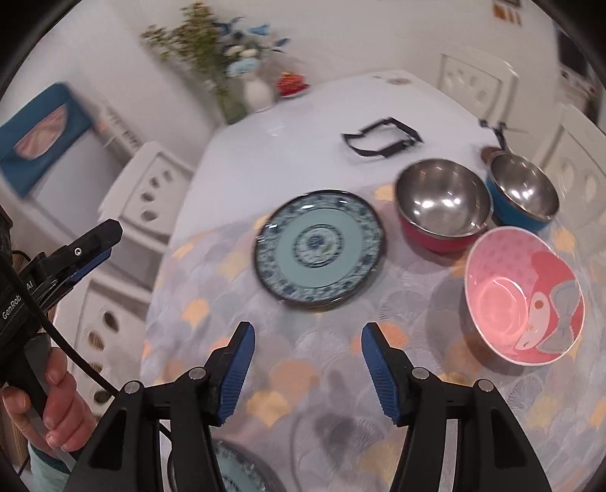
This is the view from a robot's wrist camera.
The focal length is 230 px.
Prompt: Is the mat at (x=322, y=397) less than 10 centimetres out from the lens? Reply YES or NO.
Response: NO

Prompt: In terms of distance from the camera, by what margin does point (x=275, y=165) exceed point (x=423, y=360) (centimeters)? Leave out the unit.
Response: 25.8

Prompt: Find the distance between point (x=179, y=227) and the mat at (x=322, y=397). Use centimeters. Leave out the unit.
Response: 46.6

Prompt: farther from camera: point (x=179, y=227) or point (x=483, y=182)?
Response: point (x=179, y=227)

